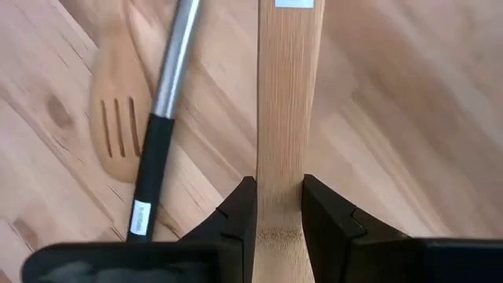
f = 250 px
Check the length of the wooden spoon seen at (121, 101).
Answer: 12.4 centimetres
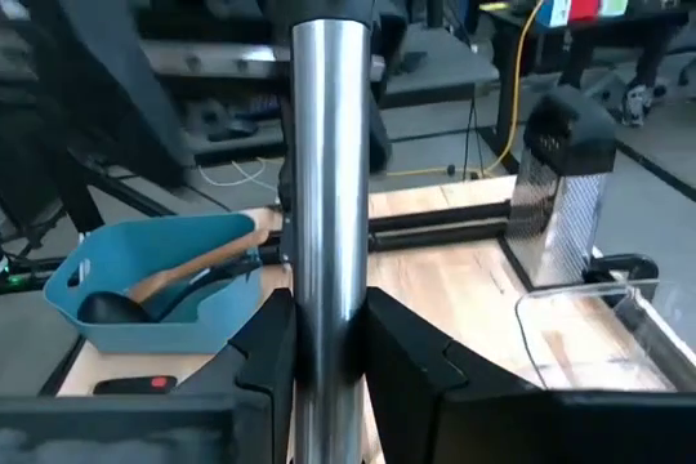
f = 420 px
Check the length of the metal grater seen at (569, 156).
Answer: 24.8 centimetres
